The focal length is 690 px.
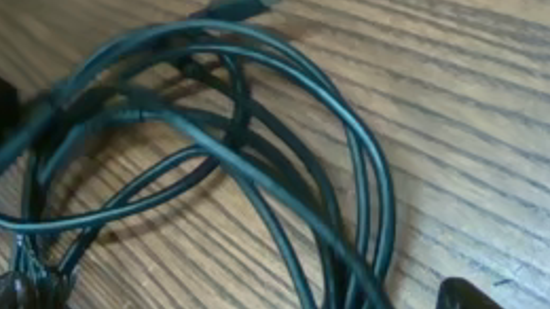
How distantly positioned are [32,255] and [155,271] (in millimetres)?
55

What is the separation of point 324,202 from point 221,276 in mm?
45

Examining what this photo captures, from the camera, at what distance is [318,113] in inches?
9.78

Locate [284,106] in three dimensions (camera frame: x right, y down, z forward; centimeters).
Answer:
(0.3, -1.8, 25.5)

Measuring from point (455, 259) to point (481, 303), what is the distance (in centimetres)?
13.5

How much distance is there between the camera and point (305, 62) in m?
0.24

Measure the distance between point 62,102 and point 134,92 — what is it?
0.03 metres

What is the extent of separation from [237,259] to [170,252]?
2.8 centimetres

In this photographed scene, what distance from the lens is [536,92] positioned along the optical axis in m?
0.22

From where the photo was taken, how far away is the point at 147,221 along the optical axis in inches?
10.43

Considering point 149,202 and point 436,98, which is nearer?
point 436,98

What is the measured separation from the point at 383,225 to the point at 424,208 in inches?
0.58

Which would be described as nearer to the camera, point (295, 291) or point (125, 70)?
point (295, 291)

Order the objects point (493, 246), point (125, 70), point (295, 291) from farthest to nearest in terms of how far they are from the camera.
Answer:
point (125, 70) → point (295, 291) → point (493, 246)

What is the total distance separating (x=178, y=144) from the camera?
26.9 centimetres

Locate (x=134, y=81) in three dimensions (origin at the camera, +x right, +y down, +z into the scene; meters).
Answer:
(-0.059, -0.031, 0.284)

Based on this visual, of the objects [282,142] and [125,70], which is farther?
[125,70]

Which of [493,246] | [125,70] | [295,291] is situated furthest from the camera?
[125,70]

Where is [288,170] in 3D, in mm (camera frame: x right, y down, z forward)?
(5, 5, 247)

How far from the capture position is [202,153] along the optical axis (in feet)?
0.86

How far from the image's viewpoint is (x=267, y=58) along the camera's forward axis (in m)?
0.25

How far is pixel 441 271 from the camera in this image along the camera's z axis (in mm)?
218

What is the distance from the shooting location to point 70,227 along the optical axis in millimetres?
257
